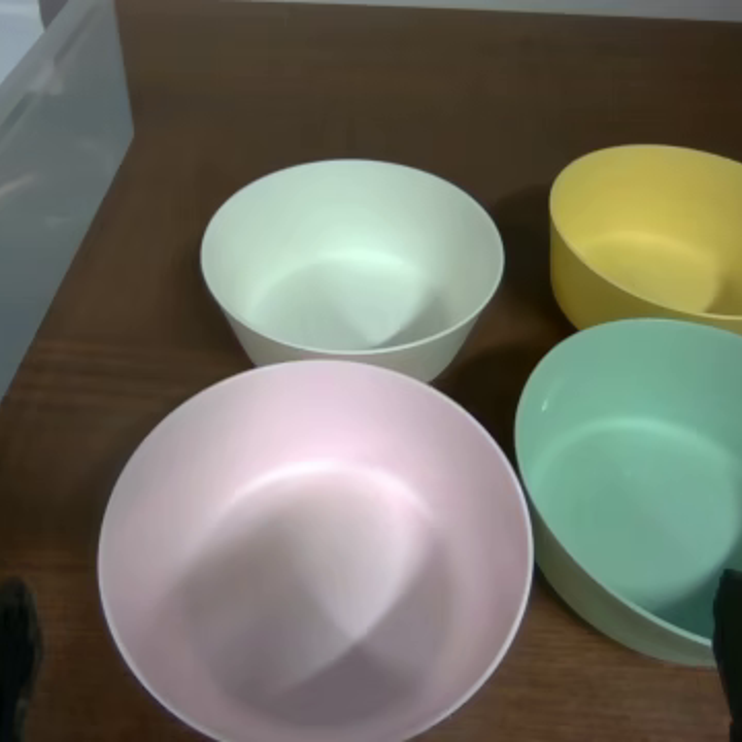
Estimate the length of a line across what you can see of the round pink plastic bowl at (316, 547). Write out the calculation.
True span ≈ 11.9 cm
Opposite edges: (97, 551), (532, 551)
Apparent span = 532 - 97 = 435 px
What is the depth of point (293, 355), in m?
0.23
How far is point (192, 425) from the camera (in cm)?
21.3
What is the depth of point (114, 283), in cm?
31.9
